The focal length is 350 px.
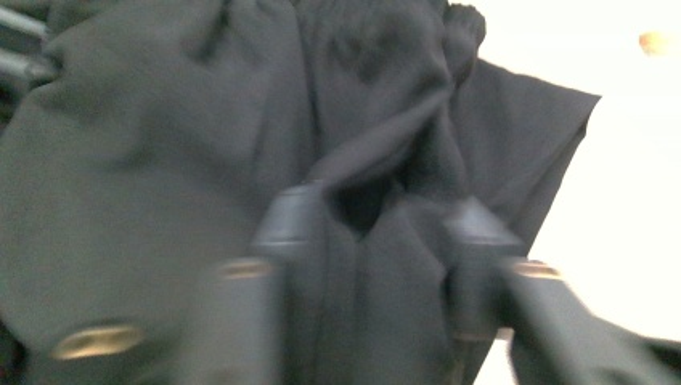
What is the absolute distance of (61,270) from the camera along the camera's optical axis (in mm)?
97

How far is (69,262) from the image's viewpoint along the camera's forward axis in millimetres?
99

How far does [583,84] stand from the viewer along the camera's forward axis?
0.15 metres

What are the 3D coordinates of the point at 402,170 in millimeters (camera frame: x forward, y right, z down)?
(120, 21, -7)

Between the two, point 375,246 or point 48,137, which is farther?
point 48,137

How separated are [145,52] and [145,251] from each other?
0.10 metres

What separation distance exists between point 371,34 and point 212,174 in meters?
0.10

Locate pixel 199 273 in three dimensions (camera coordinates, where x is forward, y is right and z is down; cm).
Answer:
(9.5, -3.8, 2.2)

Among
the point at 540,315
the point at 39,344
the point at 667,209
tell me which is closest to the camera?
the point at 540,315

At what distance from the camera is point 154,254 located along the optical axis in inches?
3.96

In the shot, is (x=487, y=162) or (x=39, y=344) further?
(x=487, y=162)

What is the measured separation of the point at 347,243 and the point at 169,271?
50 millimetres

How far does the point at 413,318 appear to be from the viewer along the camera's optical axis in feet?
0.27

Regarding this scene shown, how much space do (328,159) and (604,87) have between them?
0.12 m

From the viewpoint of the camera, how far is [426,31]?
6.55 inches

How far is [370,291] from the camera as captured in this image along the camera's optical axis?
8.6 cm

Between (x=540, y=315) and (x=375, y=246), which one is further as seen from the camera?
(x=375, y=246)

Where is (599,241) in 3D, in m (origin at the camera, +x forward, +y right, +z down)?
(0.115, 0.086, 0.016)

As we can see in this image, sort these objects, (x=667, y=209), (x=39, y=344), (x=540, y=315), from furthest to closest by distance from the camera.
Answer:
(x=667, y=209)
(x=39, y=344)
(x=540, y=315)

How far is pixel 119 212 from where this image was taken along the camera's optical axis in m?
0.11

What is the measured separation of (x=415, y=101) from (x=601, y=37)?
104mm

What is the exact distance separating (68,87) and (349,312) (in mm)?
140

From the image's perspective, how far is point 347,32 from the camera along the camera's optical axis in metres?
0.17
